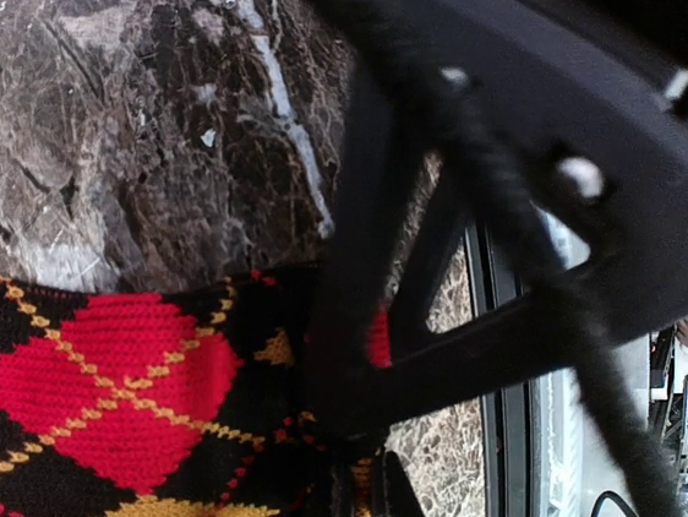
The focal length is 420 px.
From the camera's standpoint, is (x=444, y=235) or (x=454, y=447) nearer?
(x=444, y=235)

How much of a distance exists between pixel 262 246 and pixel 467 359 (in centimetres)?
5.4

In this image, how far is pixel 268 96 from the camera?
3.97 inches

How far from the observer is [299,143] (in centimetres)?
10.6

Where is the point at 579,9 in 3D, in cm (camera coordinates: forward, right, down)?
(4.3, 3.2, -3.3)

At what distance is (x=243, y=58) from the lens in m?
0.096

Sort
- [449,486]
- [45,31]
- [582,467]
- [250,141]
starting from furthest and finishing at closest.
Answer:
[582,467] → [449,486] → [250,141] → [45,31]

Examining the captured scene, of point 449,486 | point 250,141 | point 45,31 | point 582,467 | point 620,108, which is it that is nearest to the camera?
point 620,108

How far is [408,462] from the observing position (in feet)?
0.401

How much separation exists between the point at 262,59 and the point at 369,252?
0.211 ft

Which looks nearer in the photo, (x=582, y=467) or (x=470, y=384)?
(x=470, y=384)

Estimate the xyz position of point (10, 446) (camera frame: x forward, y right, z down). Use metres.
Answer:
(0.051, -0.056, 0.032)

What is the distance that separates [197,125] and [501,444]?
0.170m

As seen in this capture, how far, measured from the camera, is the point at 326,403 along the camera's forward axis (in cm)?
8.3

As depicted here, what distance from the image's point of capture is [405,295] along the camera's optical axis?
102 millimetres

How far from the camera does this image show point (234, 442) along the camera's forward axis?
79mm

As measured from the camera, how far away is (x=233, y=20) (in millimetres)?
95

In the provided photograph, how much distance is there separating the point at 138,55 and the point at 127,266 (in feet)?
0.151

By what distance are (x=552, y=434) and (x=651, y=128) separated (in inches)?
8.24

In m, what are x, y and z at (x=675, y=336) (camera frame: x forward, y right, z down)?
(0.598, 0.608, 0.148)

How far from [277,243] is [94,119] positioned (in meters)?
0.050

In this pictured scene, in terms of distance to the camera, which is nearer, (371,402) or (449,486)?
(371,402)

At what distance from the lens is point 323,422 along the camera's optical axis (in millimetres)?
85
